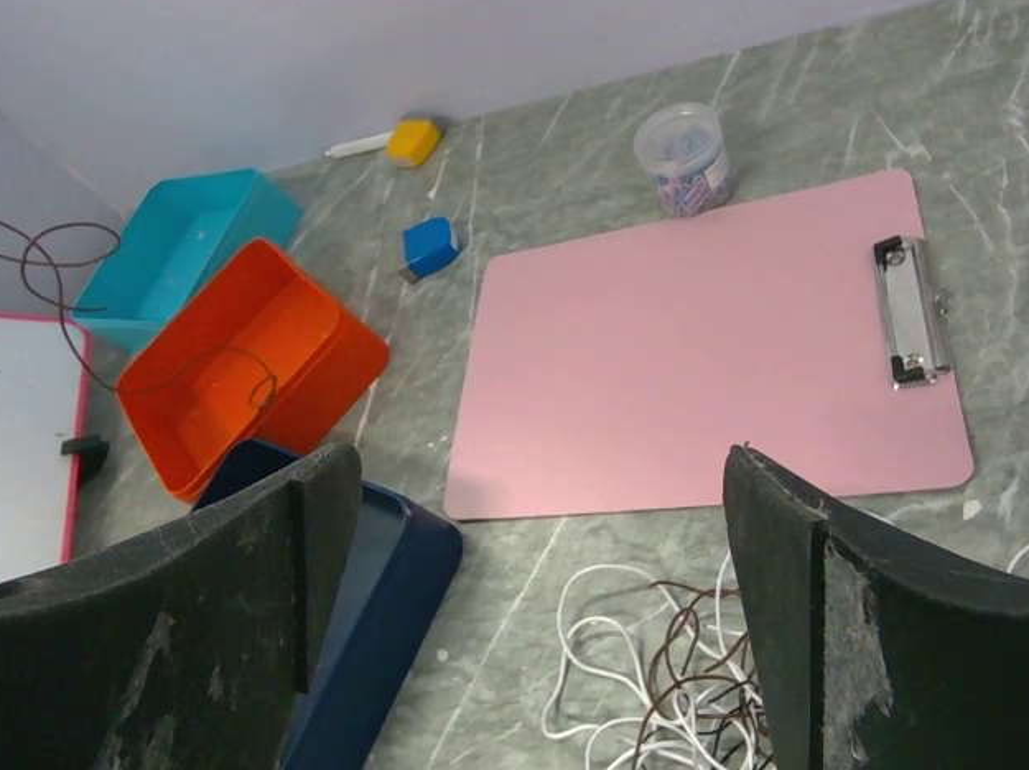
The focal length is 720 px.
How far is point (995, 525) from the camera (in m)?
0.339
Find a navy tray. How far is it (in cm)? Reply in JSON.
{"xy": [407, 547], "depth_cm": 40.9}
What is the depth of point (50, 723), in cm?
6.0
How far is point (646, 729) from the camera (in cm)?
35.7
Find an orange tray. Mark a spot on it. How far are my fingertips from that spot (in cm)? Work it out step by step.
Where the fingertips would meet: pixel (540, 461), depth ≈ 14.9 cm
Orange tray: pixel (260, 318), depth ≈ 66.5 cm
Forward = object depth - fingertip depth = 66.5 - 14.9 = 51.6 cm
Right of the fingertips ≈ -28.1 cm
Down from the fingertips ≈ -6.9 cm
Straight-line distance = √(forward² + right² + down²) = √(51.6² + (-28.1)² + (-6.9)²) = 59.2 cm
